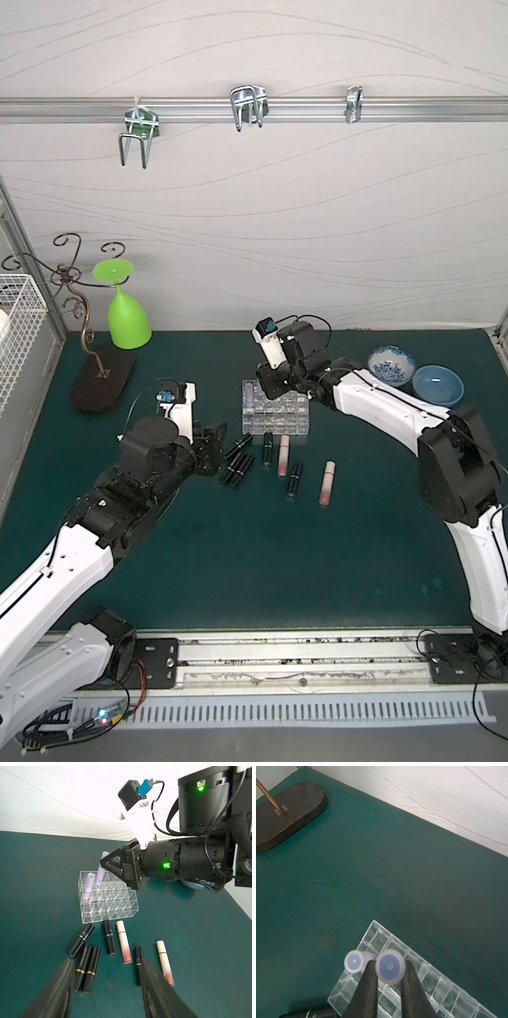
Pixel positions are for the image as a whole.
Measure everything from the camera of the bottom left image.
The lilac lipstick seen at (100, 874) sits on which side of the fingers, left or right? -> Compared with the jaws, the lilac lipstick seen at (100, 874) is off to the left.
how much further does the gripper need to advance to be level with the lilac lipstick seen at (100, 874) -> For the fingertips to be even with the lilac lipstick seen at (100, 874), the arm must advance 213 millimetres.
